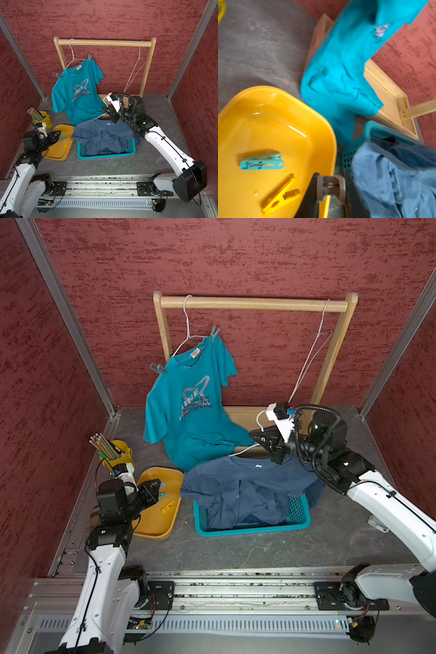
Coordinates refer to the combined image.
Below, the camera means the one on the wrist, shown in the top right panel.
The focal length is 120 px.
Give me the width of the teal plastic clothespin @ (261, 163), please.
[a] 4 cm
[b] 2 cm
[b]
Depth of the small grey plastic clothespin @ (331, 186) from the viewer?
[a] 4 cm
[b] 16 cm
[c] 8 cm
[c]
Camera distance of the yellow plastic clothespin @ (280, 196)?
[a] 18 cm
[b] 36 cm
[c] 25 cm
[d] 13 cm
[a]
